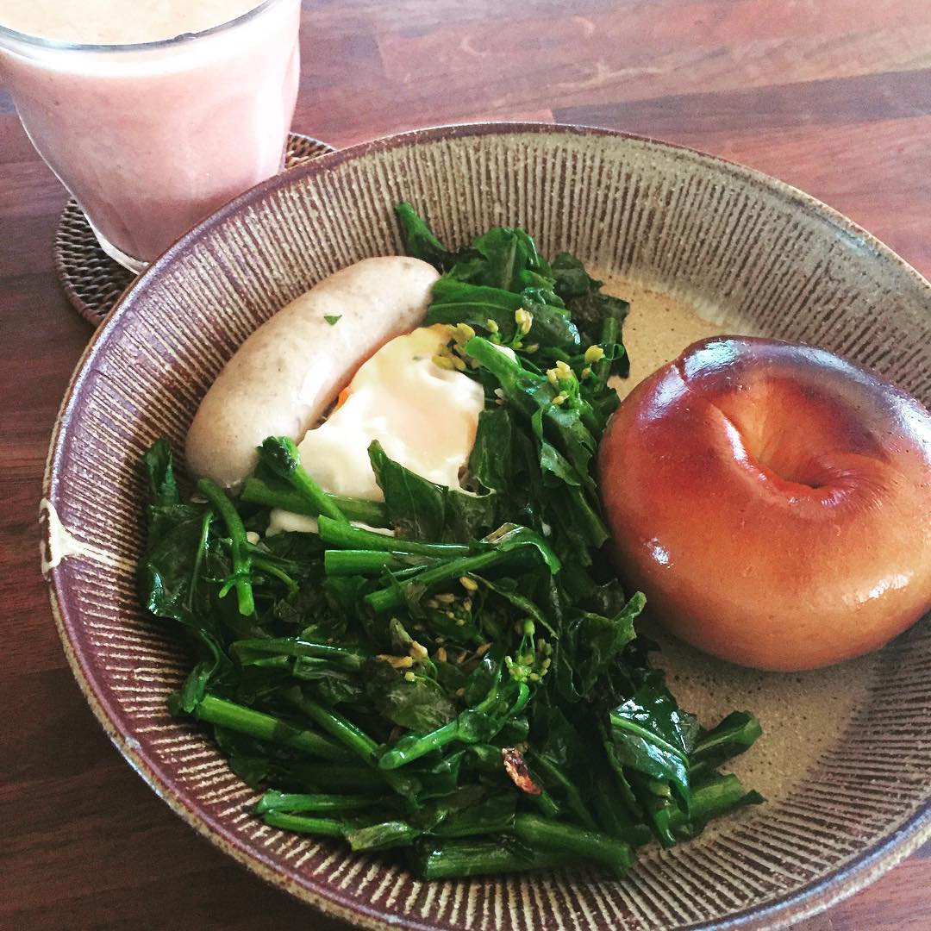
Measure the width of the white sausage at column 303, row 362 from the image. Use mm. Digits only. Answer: 29
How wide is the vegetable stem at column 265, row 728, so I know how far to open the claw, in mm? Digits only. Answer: 7
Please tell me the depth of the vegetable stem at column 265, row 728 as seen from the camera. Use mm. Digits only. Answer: 337
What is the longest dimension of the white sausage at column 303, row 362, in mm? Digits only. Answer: 89
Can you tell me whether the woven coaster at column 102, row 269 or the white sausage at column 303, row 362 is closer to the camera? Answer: white sausage
